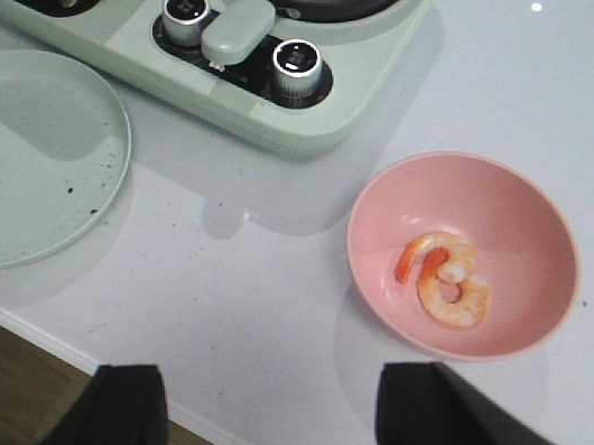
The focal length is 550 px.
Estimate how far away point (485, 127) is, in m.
0.436
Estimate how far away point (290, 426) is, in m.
0.336
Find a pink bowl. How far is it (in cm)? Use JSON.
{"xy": [465, 195], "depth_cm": 36.7}
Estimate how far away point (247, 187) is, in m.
0.407
